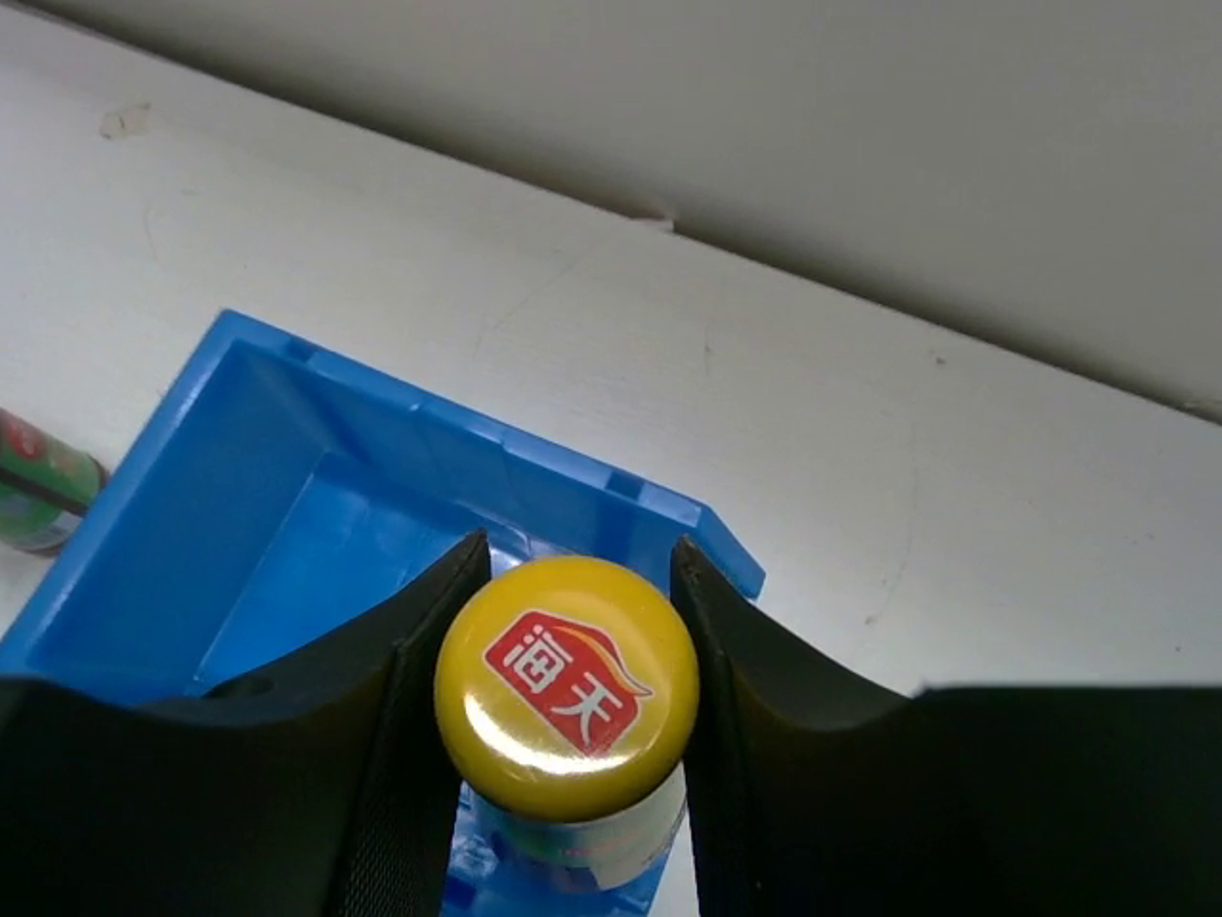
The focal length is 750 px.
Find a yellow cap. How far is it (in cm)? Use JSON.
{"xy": [566, 686], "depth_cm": 9.1}
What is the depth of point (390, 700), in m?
0.08
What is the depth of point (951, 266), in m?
0.40
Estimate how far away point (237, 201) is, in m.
0.44
